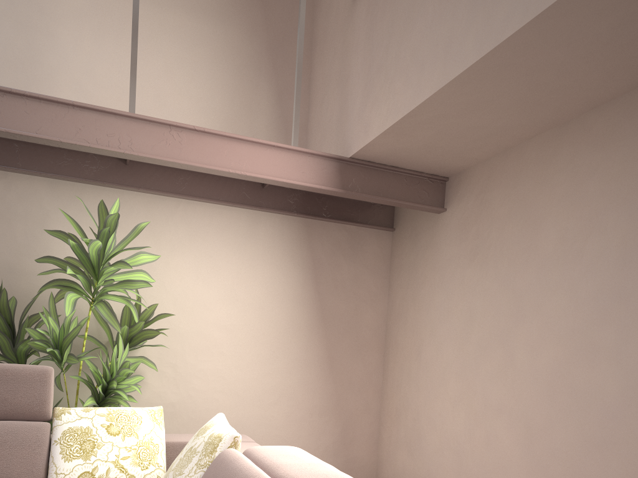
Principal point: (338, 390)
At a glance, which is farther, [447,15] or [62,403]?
[62,403]

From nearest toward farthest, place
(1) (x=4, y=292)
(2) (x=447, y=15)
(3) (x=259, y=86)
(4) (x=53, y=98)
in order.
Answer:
(2) (x=447, y=15)
(4) (x=53, y=98)
(1) (x=4, y=292)
(3) (x=259, y=86)

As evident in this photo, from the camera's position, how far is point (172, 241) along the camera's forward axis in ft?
12.0

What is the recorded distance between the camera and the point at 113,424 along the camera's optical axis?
8.69ft

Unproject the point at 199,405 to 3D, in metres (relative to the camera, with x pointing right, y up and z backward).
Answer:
(-0.93, -0.11, -3.81)

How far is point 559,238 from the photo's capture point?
2657 mm

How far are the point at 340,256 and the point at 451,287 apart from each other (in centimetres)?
98

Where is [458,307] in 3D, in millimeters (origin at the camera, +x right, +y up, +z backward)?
(728, 495, -3404)

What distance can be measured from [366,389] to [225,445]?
212 centimetres

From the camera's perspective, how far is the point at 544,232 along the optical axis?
108 inches

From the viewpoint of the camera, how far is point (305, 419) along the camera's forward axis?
4108mm

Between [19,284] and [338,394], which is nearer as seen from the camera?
[19,284]

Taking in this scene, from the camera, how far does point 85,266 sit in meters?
2.91

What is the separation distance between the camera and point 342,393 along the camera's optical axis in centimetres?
420

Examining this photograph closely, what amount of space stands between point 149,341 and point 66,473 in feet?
4.45

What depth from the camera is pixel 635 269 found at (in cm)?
227

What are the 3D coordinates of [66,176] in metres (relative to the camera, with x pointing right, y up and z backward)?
(-1.62, 1.27, -3.36)

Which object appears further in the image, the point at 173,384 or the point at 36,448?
the point at 173,384

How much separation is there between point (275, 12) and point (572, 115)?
7.90 ft

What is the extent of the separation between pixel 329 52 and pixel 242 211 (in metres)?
1.16

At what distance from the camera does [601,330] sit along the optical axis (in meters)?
2.41

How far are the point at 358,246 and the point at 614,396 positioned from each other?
233cm

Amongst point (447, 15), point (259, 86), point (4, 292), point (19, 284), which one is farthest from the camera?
point (259, 86)
